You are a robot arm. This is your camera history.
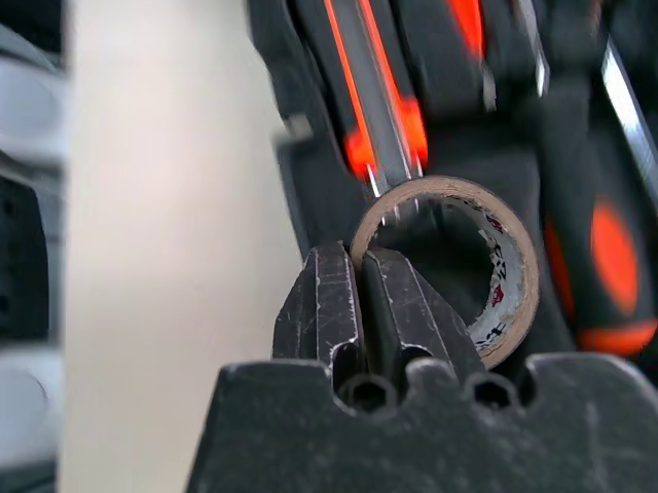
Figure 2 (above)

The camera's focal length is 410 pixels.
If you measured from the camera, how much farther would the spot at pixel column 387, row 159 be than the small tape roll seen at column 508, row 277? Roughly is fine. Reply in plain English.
Something like 0.04m.
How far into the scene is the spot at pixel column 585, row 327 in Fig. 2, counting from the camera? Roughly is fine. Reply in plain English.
About 0.12m.
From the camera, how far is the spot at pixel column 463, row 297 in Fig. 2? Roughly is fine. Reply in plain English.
Its depth is about 0.13m.
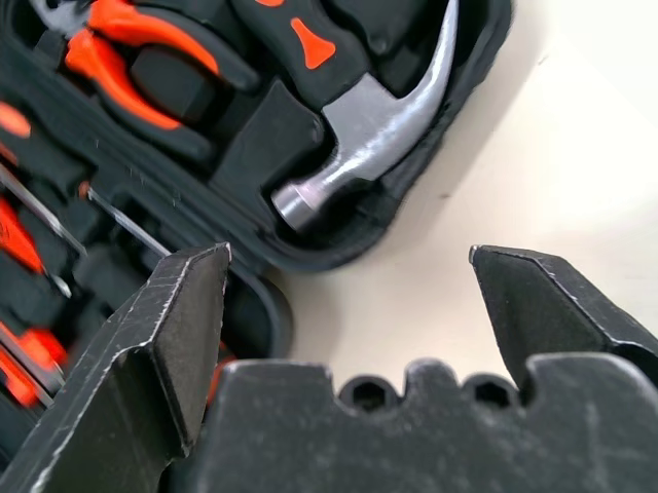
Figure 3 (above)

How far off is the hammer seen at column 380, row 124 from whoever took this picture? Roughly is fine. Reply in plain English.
Close to 0.15m.
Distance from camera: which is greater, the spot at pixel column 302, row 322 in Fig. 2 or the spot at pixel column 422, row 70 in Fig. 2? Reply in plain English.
I'd go with the spot at pixel column 422, row 70 in Fig. 2.
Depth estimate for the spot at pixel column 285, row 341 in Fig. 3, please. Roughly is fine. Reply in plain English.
It's about 0.16m away.
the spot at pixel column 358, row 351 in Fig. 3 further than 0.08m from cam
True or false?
True.
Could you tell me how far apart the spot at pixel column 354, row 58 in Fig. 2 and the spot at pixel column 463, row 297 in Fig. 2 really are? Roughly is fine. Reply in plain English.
roughly 0.09m
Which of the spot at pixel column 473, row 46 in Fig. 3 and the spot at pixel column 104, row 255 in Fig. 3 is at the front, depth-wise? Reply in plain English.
The spot at pixel column 473, row 46 in Fig. 3 is closest.
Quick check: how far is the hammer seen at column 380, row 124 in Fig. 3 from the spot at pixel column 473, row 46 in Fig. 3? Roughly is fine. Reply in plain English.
About 0.04m, straight-line.
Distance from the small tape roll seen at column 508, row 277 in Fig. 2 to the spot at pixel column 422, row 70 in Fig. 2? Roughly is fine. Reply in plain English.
I'd say 0.08m.
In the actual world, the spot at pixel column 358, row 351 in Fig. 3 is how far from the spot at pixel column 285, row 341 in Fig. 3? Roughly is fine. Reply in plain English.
Best guess: 0.03m.
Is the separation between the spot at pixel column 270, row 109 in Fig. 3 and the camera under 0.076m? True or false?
False.
